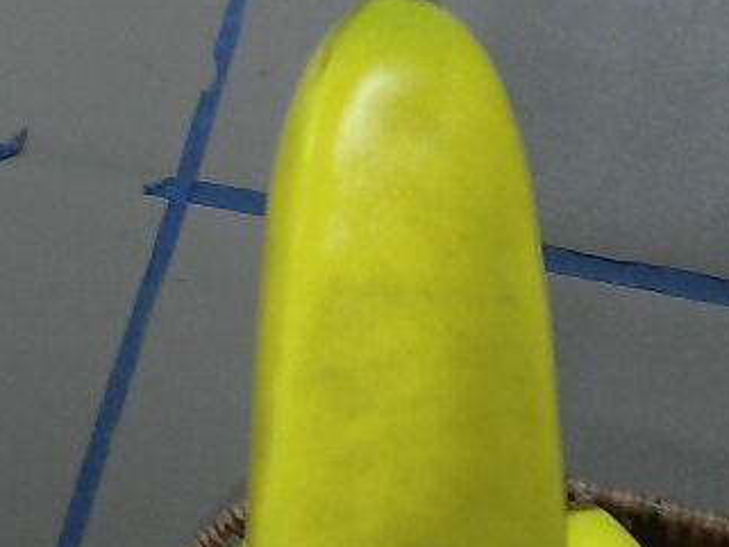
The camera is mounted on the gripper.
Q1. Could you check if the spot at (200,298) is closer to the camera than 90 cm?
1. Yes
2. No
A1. 1.

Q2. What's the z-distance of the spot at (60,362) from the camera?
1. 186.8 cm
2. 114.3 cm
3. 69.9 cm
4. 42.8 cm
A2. 4.

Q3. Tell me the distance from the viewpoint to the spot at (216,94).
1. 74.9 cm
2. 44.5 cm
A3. 2.

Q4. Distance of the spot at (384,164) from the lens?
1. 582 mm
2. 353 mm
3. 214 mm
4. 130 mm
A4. 4.

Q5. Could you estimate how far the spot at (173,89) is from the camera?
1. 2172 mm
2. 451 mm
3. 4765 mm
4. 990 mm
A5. 2.

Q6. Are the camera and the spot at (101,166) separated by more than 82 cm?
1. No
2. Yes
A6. 1.

